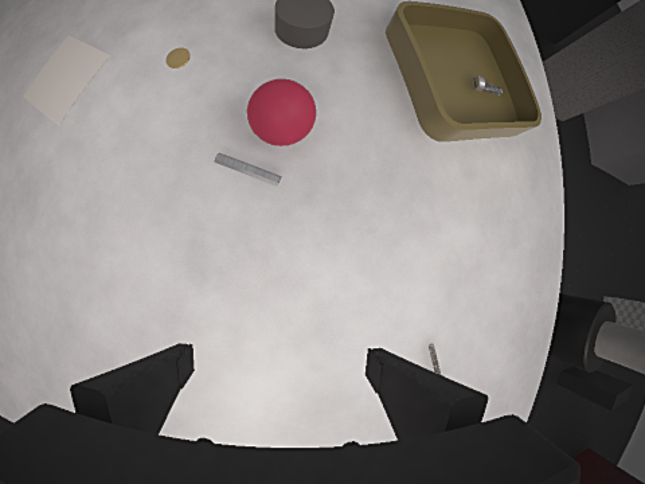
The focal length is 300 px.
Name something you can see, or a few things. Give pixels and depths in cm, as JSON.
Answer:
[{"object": "tray", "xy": [453, 69], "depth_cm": 22.4}, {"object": "ball", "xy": [281, 112], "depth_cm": 15.9}, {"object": "cap", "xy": [303, 22], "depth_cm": 17.7}, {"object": "coin", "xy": [178, 58], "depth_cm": 18.6}, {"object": "bolt", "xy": [434, 359], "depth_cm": 21.6}]

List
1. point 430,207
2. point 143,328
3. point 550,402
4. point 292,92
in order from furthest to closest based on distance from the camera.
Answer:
point 550,402
point 430,207
point 143,328
point 292,92

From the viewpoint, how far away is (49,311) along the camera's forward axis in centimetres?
17.0

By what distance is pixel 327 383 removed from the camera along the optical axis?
20.9 cm

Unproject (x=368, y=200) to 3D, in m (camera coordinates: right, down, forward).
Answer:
(0.034, -0.029, 0.213)

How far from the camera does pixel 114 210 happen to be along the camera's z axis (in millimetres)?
182

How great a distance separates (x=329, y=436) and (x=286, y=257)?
152 mm

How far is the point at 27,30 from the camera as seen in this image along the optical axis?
15.2 centimetres

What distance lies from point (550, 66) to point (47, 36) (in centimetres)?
207.2

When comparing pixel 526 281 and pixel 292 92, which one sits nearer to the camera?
pixel 292 92

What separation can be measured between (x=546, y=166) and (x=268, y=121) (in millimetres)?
280

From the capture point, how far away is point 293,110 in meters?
0.161

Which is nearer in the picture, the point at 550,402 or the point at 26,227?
the point at 26,227

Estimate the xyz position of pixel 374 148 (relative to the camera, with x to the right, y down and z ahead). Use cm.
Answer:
(4.0, -6.9, 21.3)

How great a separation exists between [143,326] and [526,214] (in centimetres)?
34.1

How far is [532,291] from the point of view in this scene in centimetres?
24.3

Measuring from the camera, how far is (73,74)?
168 mm

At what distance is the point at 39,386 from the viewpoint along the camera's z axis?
0.539 feet
